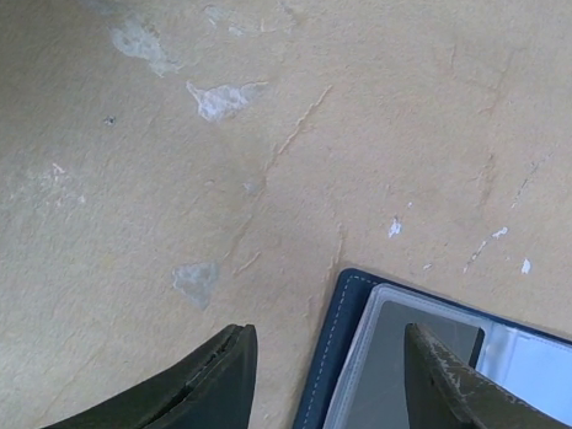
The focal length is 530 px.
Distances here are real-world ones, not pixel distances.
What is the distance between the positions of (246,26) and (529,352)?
0.184 metres

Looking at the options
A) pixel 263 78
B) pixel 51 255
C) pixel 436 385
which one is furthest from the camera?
pixel 263 78

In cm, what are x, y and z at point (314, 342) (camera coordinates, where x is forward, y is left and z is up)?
(21.4, -1.2, -5.2)

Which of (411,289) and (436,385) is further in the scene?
(411,289)

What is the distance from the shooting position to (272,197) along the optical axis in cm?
21.3

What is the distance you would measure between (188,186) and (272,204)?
32 millimetres

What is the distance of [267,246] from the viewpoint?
211 mm

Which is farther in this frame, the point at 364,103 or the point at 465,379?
the point at 364,103

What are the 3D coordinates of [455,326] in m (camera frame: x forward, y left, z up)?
(0.217, -0.073, -0.048)

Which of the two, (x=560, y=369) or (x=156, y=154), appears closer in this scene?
(x=156, y=154)

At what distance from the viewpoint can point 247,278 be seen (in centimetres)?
20.9

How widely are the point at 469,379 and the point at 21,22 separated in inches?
7.35

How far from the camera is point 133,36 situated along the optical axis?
0.204 m

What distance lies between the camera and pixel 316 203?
0.217 metres

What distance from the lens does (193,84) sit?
0.208 meters

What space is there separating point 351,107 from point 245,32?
2.00 inches

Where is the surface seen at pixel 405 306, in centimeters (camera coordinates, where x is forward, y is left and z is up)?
(21.1, -4.9, -3.8)

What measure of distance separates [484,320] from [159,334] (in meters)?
0.136

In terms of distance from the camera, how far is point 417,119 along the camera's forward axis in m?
0.229

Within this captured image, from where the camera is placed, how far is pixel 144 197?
0.202 m

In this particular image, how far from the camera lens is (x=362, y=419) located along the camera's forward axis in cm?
20.5

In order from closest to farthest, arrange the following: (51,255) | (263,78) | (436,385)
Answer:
(436,385) < (51,255) < (263,78)
